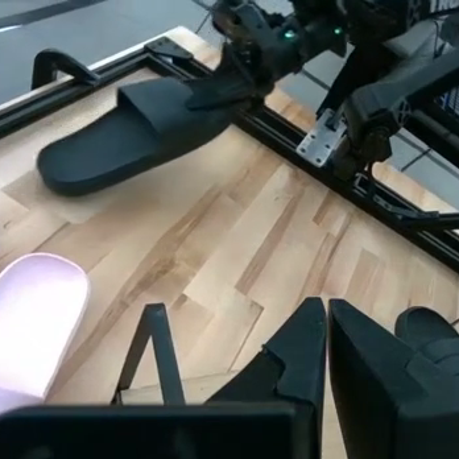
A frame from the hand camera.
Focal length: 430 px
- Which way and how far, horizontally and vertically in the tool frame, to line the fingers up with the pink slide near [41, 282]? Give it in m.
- The in-plane displacement from the gripper axis to the pink slide near [41, 282] amounts to 0.233 m to the left and 0.110 m down.
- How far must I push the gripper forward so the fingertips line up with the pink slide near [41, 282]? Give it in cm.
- The pink slide near [41, 282] is 24.9 cm ahead.
